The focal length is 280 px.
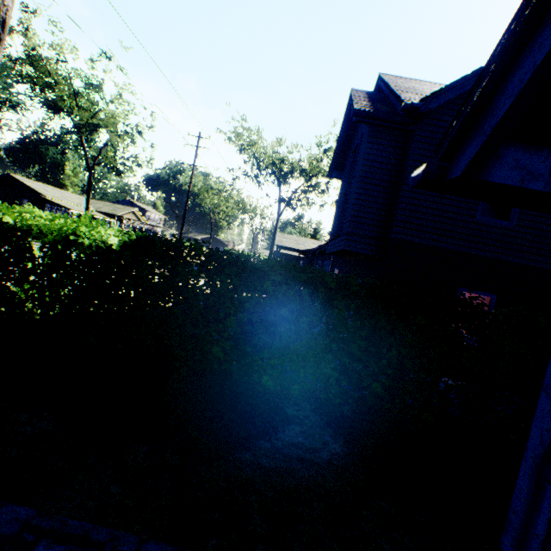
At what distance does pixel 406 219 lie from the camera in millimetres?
7598

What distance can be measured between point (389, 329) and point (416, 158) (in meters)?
5.49

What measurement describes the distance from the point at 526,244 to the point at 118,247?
32.2 feet

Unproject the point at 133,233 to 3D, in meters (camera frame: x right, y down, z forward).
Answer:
(-2.38, -0.70, 4.60)

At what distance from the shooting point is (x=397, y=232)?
7625 mm

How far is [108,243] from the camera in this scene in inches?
184

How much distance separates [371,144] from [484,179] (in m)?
7.30

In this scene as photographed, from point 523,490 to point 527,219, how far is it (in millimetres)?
8532

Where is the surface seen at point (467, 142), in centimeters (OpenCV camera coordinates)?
(119, -83, 171)

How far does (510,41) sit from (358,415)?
4794mm

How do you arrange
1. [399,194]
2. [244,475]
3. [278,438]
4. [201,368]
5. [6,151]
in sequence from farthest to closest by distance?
[6,151]
[399,194]
[201,368]
[278,438]
[244,475]

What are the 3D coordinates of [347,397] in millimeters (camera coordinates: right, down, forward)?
(1212, 2054, 4645)

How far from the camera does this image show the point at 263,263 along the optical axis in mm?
4840

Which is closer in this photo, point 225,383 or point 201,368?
point 225,383

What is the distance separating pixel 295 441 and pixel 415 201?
679 centimetres

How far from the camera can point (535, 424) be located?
57.5 inches

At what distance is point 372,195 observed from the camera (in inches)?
320

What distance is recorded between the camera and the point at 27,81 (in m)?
30.3

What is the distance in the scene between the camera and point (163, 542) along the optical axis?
2080mm

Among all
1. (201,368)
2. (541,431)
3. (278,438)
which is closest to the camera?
(541,431)

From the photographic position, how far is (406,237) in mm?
7617

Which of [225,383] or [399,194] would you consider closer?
[225,383]

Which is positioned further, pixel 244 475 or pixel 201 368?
pixel 201 368
